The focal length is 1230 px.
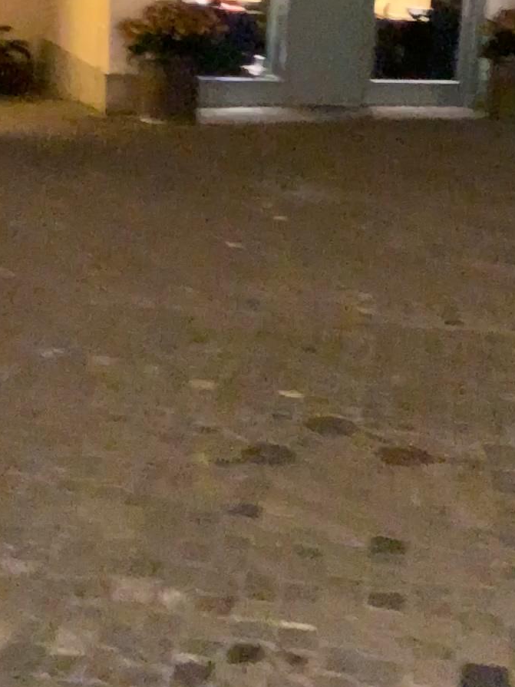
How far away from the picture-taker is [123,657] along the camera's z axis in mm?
2626

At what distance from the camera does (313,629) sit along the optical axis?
2766mm

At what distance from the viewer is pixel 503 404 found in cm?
421

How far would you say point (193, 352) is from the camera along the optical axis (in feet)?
15.2

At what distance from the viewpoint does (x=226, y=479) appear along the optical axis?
11.5ft

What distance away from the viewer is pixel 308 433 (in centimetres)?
387

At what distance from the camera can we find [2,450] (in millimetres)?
3643

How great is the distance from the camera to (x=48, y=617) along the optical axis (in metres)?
2.77
